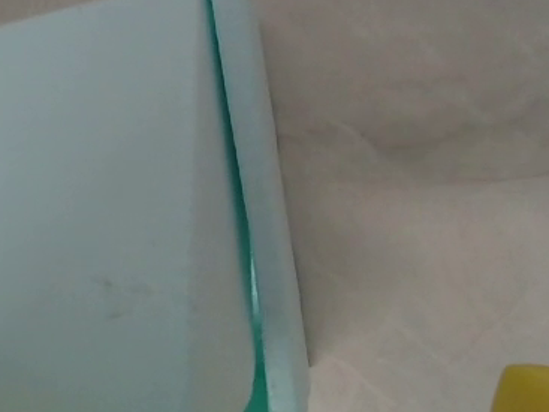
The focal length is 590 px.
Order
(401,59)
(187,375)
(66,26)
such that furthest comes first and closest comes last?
(401,59), (66,26), (187,375)

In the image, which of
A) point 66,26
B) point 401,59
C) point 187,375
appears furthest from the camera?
point 401,59

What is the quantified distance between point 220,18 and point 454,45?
0.219ft

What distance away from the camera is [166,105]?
11.9 cm

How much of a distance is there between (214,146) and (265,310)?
37 millimetres

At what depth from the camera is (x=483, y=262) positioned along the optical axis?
163 millimetres

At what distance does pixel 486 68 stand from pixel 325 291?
0.073 meters

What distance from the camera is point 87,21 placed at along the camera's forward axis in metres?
0.130

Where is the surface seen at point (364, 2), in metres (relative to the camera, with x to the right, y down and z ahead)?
(0.024, -0.055, 0.162)

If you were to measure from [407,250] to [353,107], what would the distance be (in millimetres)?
41

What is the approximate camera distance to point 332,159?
16.6cm

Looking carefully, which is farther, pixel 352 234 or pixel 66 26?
pixel 352 234

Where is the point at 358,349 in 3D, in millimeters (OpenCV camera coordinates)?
(22, 40, 170)

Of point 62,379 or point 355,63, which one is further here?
point 355,63

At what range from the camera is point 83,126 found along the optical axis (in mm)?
122

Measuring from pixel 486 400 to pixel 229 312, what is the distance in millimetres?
84

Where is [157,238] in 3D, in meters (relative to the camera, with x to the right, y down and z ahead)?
(-0.022, 0.006, 0.110)

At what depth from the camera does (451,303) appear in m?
0.165

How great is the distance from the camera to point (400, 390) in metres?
0.169

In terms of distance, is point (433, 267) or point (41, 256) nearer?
point (41, 256)

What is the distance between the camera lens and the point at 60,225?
115 mm

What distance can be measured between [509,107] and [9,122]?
124mm

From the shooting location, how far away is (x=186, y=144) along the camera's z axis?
11.5 centimetres
